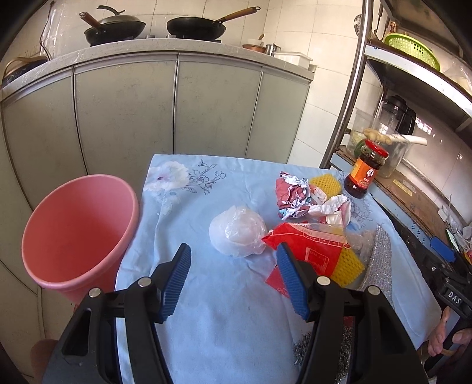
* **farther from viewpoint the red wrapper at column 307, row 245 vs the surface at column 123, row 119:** surface at column 123, row 119
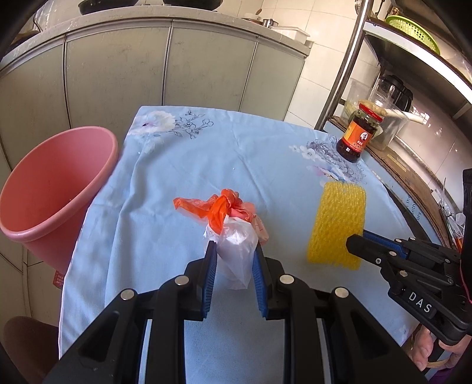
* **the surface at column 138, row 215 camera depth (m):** 0.148
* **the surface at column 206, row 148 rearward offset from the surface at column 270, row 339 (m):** 0.145
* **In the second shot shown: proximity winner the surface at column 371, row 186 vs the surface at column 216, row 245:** surface at column 216, row 245
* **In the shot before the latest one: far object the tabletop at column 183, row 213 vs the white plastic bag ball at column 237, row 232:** tabletop
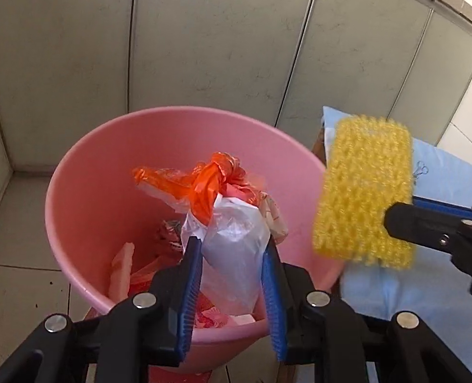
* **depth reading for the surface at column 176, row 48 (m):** 0.600
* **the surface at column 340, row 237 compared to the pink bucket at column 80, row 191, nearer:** surface at column 340, row 237
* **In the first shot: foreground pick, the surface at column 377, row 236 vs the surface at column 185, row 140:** surface at column 377, row 236
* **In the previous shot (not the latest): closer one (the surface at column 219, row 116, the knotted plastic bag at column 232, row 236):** knotted plastic bag at column 232, row 236
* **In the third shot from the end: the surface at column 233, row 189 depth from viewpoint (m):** 0.308
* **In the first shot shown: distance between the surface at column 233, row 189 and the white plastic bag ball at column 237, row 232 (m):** 0.135
